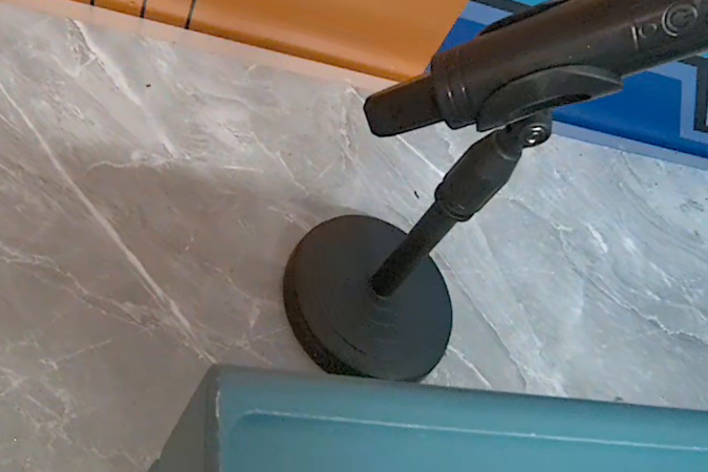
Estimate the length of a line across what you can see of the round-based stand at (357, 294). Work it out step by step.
Actual size: about 11.4 cm
Edges: (282, 286), (451, 306)
Apparent size = sqrt((451 - 282)^2 + (306 - 286)^2) = 170 px
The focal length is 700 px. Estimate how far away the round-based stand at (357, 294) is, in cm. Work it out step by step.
Depth = focal length * actual size / apparent size = 700 * 11.4 / 170 = 46.9 cm
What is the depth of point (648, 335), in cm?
53.0
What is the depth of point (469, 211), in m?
0.360
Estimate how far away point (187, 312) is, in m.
0.414
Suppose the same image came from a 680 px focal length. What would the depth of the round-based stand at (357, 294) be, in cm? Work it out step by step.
Depth = focal length * actual size / apparent size = 680 * 11.4 / 170 = 45.6 cm
